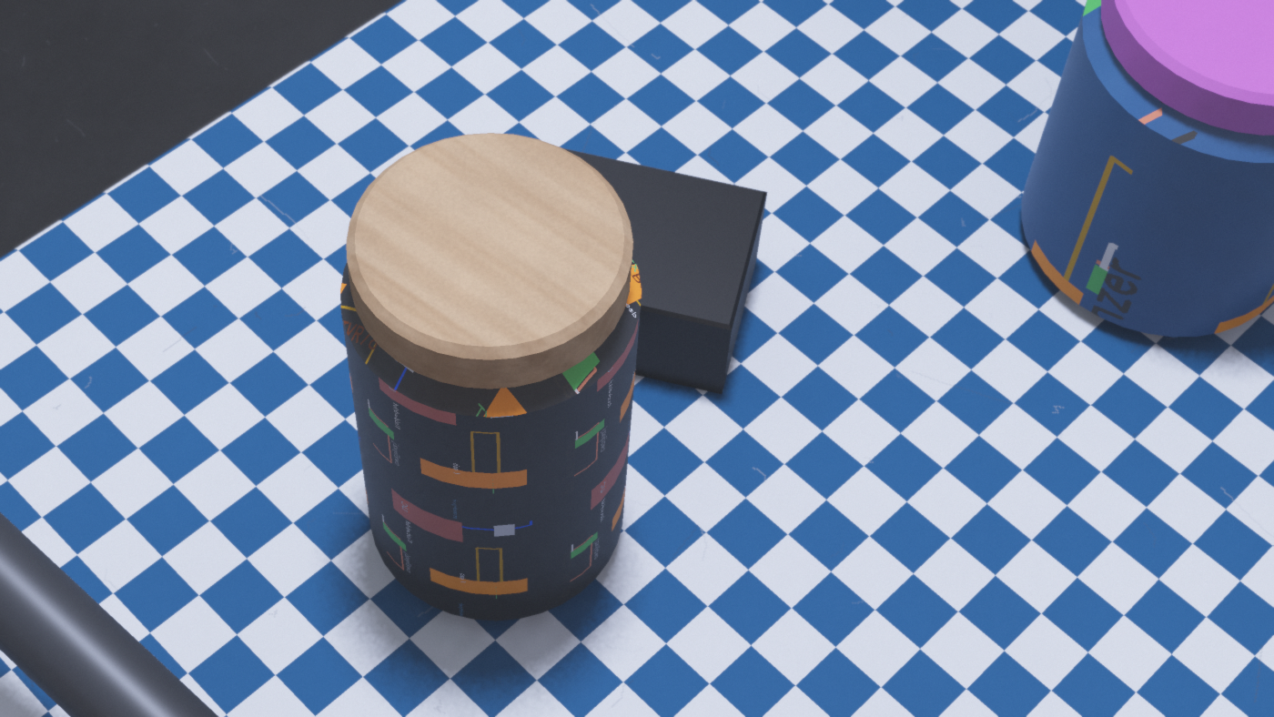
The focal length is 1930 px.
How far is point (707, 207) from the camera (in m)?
0.542
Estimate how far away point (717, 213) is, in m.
0.541
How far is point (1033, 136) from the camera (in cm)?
60.8
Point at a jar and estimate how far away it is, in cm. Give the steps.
Pixel: (492, 370)
Edges: (349, 365), (634, 387)
Size in pixels = √((634 - 349)² + (387 - 365)²) = 286 px
Real size ≈ 6.6 cm
Depth = focal length · real size / size in pixels = 1930 · 6.6 / 286 = 44.5 cm
